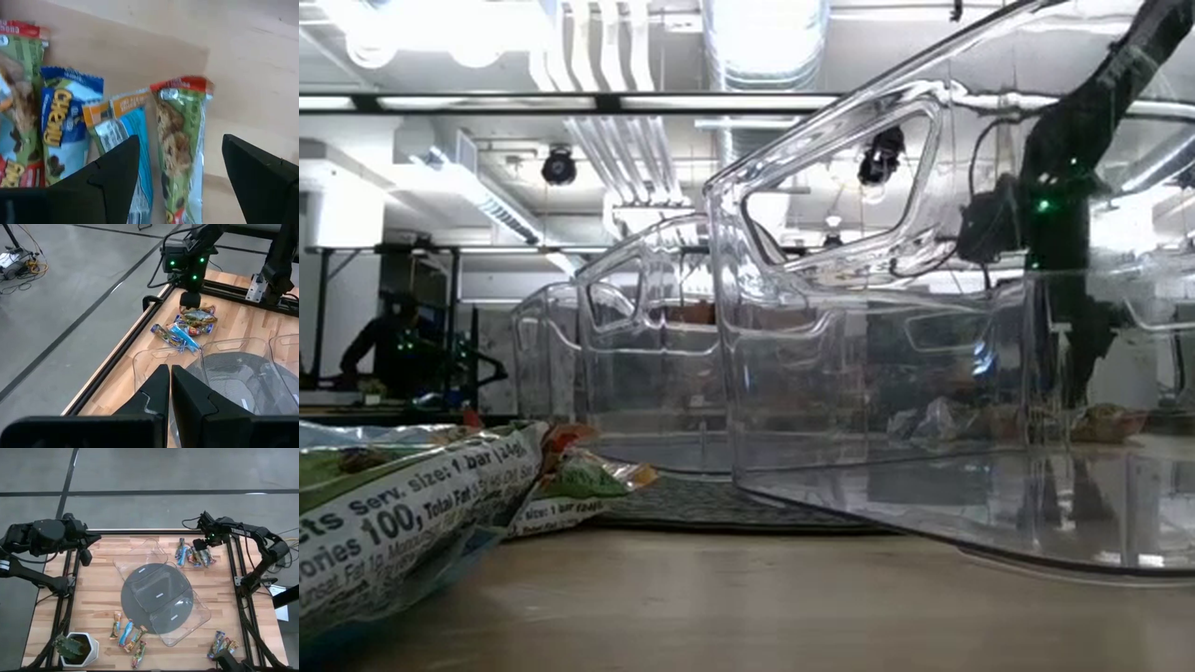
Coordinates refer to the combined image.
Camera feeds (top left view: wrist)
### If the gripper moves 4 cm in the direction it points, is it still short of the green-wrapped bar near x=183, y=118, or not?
No.

